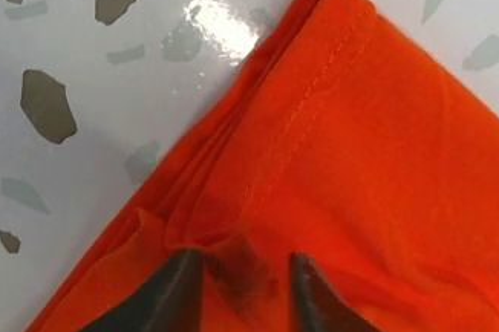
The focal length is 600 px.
<question>Robot self-check: advance 2.3 cm in gripper direction; still short of the orange cloth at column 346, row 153?</question>
<answer>yes</answer>
<question>Which way should I jog the tool to line it up with the orange cloth, left or right?</question>
<answer>right</answer>
